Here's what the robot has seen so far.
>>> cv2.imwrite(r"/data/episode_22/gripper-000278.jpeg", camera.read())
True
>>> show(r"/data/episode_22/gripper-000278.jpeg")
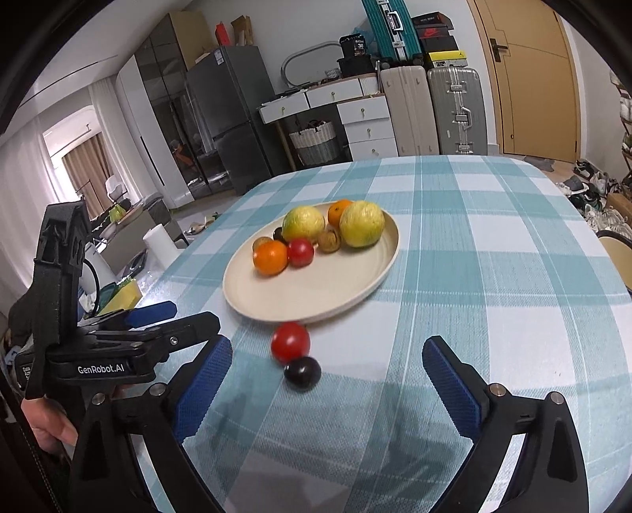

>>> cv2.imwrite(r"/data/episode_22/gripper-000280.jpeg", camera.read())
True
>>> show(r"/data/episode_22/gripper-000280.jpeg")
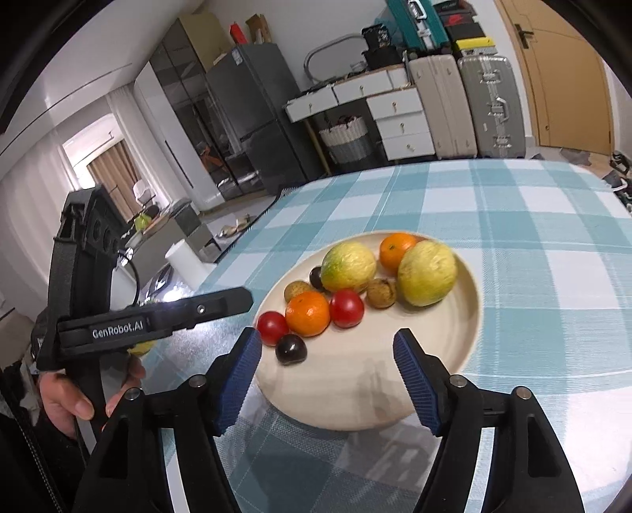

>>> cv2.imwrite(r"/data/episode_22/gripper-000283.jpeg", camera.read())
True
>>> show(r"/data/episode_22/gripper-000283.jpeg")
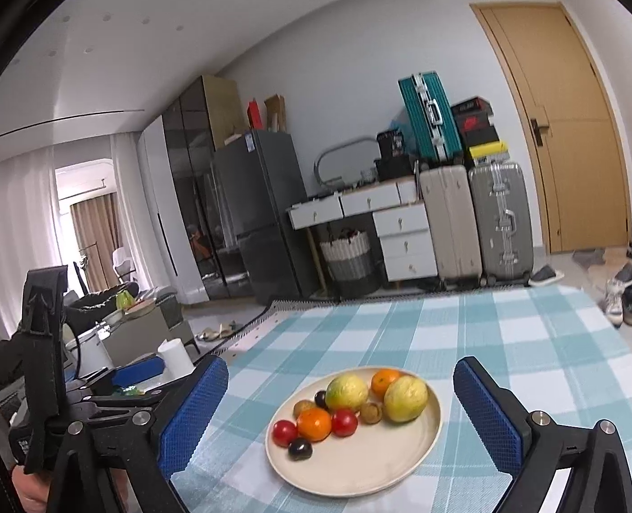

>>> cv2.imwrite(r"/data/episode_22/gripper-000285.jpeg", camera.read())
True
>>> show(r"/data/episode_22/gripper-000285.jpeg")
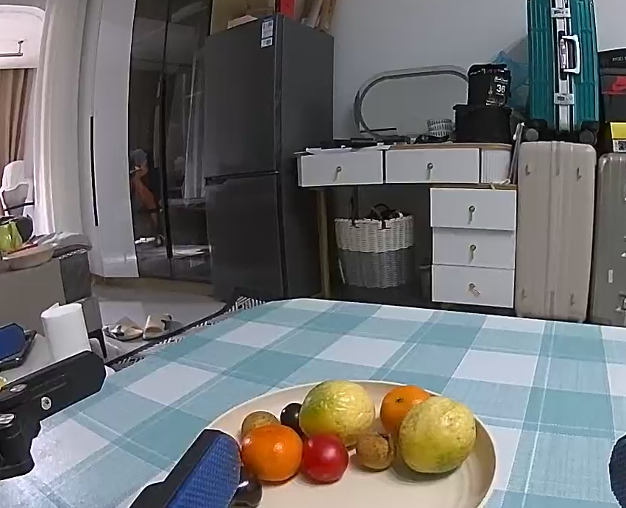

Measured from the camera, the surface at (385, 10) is 219 centimetres away.
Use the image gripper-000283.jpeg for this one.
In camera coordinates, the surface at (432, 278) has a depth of 170 centimetres.
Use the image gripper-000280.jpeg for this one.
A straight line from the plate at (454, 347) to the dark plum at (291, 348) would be 12 centimetres long.
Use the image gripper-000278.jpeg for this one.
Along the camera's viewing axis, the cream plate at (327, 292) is 23 centimetres out.
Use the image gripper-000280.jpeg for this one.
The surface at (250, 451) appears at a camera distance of 15 centimetres.
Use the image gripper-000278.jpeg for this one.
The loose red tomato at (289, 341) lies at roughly 17 centimetres from the camera.
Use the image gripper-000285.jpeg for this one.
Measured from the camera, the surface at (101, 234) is 317 centimetres away.
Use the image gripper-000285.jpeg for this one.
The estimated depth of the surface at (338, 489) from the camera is 25 centimetres.
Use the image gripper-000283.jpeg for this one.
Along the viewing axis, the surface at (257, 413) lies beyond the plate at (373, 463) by 13 centimetres.
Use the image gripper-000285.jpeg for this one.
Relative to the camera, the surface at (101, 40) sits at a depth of 289 centimetres.
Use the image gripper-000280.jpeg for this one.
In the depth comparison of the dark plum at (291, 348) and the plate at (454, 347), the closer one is the plate.
